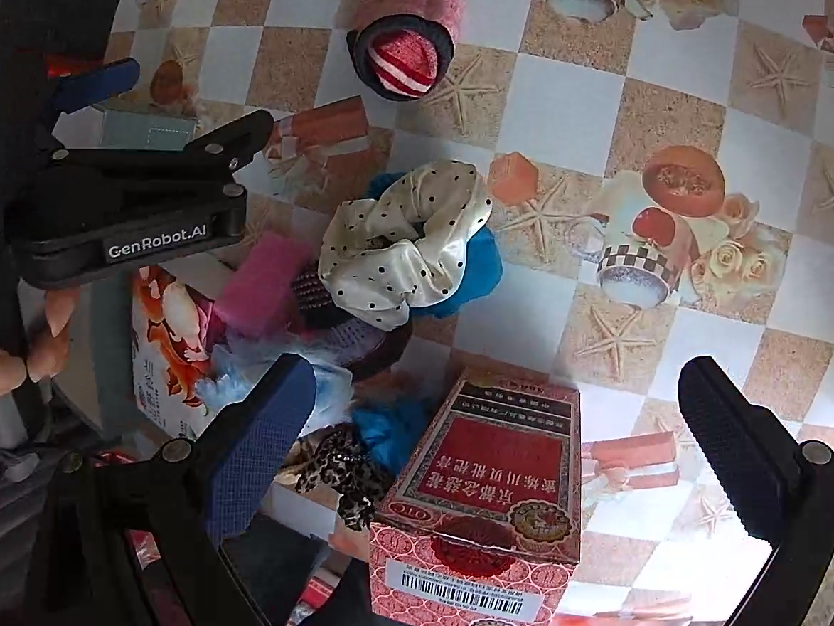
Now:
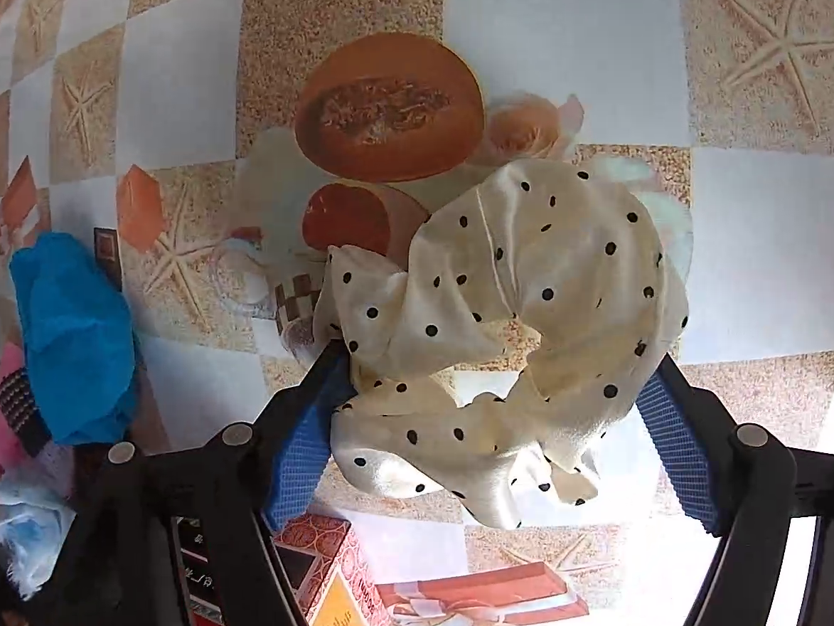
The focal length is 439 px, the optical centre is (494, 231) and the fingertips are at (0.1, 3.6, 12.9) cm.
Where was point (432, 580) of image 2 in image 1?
[604, 441]
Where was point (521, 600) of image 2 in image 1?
[646, 464]
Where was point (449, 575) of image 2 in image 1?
[616, 437]
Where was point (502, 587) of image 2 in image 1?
[641, 451]
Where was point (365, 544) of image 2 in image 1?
[582, 409]
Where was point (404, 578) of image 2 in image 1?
[588, 439]
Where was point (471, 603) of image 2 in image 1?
[616, 464]
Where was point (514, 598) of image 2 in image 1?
[643, 462]
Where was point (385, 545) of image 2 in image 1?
[592, 410]
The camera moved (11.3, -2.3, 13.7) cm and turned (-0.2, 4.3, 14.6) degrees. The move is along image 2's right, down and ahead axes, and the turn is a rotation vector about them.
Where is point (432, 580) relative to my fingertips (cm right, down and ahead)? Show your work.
Same point in image 1: (604, 441)
Lens distortion: too large to triangulate
Depth ≈ 13.7 cm
Right of the camera ≈ -2.5 cm
Down from the camera ≈ 14.3 cm
From the fingertips = (right, down, depth) − fingertips = (-2.5, 14.3, 13.7) − (0.1, 3.6, 12.9) = (-2.6, 10.7, 0.8) cm
Is that point where the fingertips would close? no
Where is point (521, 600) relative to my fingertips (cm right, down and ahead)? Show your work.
Same point in image 1: (646, 464)
Lens distortion: too large to triangulate
Depth ≈ 13.6 cm
Right of the camera ≈ 1.1 cm
Down from the camera ≈ 15.5 cm
From the fingertips = (right, down, depth) − fingertips = (1.1, 15.5, 13.6) − (0.1, 3.6, 12.9) = (1.0, 11.9, 0.7) cm
Is that point where the fingertips would close? no
